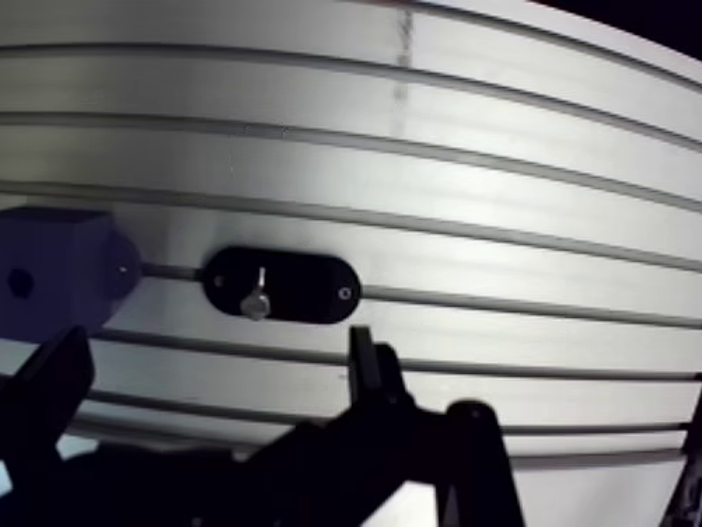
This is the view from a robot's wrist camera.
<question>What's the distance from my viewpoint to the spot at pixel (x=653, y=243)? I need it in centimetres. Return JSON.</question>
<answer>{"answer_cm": 38.5}</answer>
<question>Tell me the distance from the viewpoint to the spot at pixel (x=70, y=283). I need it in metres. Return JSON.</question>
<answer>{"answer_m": 0.274}</answer>
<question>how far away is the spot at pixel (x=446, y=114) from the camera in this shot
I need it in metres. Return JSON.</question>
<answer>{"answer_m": 0.350}</answer>
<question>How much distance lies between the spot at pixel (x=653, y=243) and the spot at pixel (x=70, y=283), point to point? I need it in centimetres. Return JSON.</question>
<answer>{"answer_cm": 41.9}</answer>
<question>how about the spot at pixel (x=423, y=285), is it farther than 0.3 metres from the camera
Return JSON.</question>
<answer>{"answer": true}</answer>
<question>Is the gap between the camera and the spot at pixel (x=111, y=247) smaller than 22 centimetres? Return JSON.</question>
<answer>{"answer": false}</answer>
